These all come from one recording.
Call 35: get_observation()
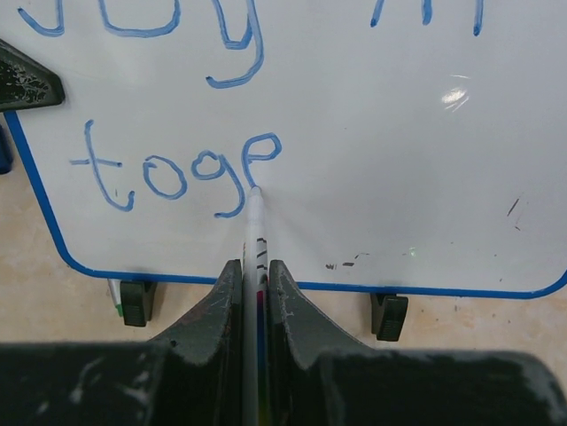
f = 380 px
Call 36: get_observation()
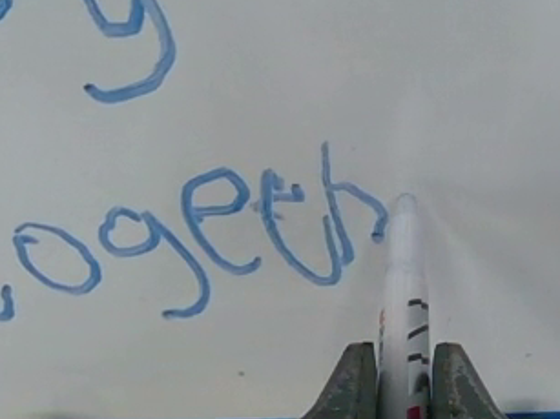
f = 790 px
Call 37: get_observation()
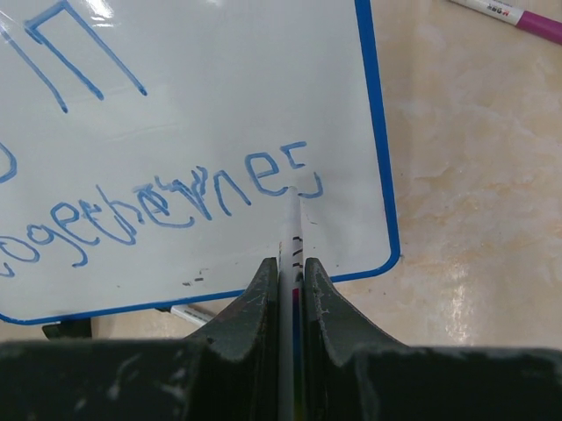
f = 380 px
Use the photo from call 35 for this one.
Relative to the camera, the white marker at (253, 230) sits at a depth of 0.163 meters.
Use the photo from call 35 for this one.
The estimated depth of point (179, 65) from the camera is 0.157 meters.
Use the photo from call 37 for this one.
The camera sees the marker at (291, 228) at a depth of 0.164 meters.
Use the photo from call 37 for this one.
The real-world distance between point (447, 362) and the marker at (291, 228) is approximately 0.131 meters.
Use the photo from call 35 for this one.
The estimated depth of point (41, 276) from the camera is 0.246 meters.
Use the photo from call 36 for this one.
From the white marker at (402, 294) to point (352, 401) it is 0.055 meters.
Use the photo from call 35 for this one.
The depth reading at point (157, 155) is 0.182 meters.
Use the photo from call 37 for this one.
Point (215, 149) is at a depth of 0.190 meters.
